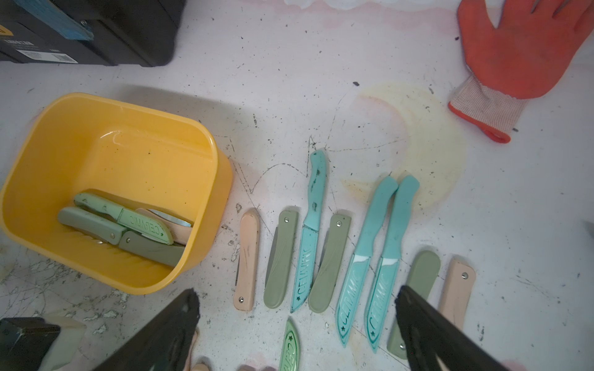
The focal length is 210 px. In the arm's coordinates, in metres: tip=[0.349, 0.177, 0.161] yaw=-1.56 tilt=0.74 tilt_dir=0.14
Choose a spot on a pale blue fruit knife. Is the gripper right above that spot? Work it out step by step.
Pale blue fruit knife: at (388, 186)
Going straight down, the gripper lands at: (310, 268)
Error right in the picture ≈ 0.088 m
Error up in the picture ≈ 0.082 m
Picture right, in the arm's axes = (cos(yaw), sin(yaw)) = (cos(-1.56), sin(-1.56)) = (0.011, -1.000)
Picture up, in the arm's axes = (-sin(yaw), cos(yaw)) = (1.000, 0.011)
Move = error right × picture right + error up × picture up = 0.088 × (0.011, -1.000) + 0.082 × (1.000, 0.011) = (0.083, -0.087) m
New position = tip + move = (0.349, 0.177) + (0.083, -0.087) = (0.432, 0.090) m
Length of the move = √(0.083² + (-0.087)²) = 0.120 m
Lined up (within 0.02 m)? 0.120 ≥ 0.02, so no
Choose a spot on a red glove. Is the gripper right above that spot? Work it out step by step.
Red glove: at (518, 56)
Going straight down, the gripper lands at: (310, 268)
Error right in the picture ≈ 0.235 m
Error up in the picture ≈ 0.212 m
Picture right, in the arm's axes = (cos(yaw), sin(yaw)) = (cos(-1.56), sin(-1.56)) = (0.011, -1.000)
Picture up, in the arm's axes = (-sin(yaw), cos(yaw)) = (1.000, 0.011)
Move = error right × picture right + error up × picture up = 0.235 × (0.011, -1.000) + 0.212 × (1.000, 0.011) = (0.215, -0.233) m
New position = tip + move = (0.349, 0.177) + (0.215, -0.233) = (0.564, -0.056) m
Length of the move = √(0.215² + (-0.233)²) = 0.317 m
Lined up (within 0.02 m)? 0.317 ≥ 0.02, so no
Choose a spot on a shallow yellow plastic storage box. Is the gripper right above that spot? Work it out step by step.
Shallow yellow plastic storage box: at (137, 155)
Going straight down, the gripper lands at: (310, 268)
Error right in the picture ≈ -0.239 m
Error up in the picture ≈ 0.134 m
Picture right, in the arm's axes = (cos(yaw), sin(yaw)) = (cos(-1.56), sin(-1.56)) = (0.011, -1.000)
Picture up, in the arm's axes = (-sin(yaw), cos(yaw)) = (1.000, 0.011)
Move = error right × picture right + error up × picture up = -0.239 × (0.011, -1.000) + 0.134 × (1.000, 0.011) = (0.131, 0.240) m
New position = tip + move = (0.349, 0.177) + (0.131, 0.240) = (0.480, 0.417) m
Length of the move = √(0.131² + 0.240²) = 0.273 m
Lined up (within 0.02 m)? 0.273 ≥ 0.02, so no
